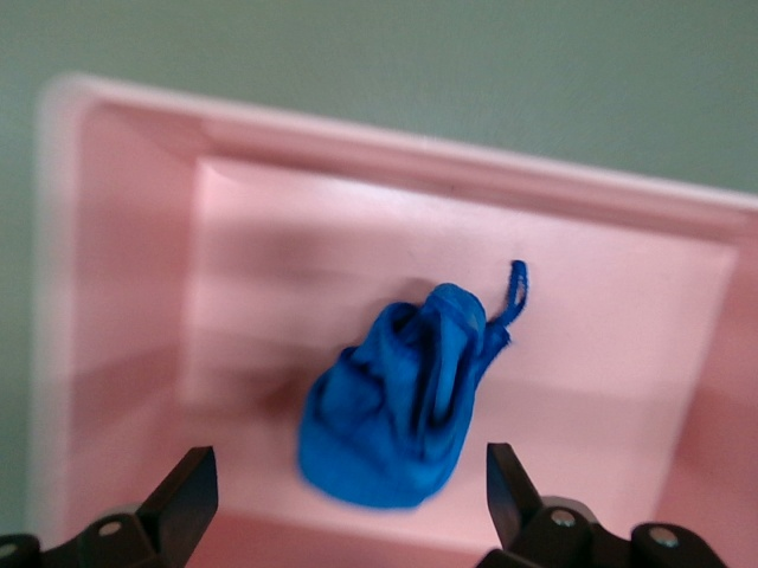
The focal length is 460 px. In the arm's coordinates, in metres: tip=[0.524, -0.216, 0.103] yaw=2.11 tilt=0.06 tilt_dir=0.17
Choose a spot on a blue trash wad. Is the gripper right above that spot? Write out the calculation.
Blue trash wad: pixel (403, 408)
Spot straight below the gripper: (363, 368)
Gap right in the image ≈ 0.020 m
Gap up in the image ≈ -0.011 m
Image right, in the arm's axes = (cos(yaw), sin(yaw)) = (cos(2.11), sin(2.11)) = (-0.513, 0.858)
Image up, in the arm's axes = (-sin(yaw), cos(yaw)) = (-0.858, -0.513)
Move = gap right × image right + gap up × image up = 0.020 × (-0.513, 0.858) + (-0.011) × (-0.858, -0.513) = (-0.001, 0.023) m
Goal = tip + move = (0.524, -0.216) + (-0.001, 0.023) = (0.523, -0.193) m
Distance to move = √((-0.001)² + 0.023²) = 0.023 m
Lined up (within 0.02 m)? 0.023 ≥ 0.02, so no
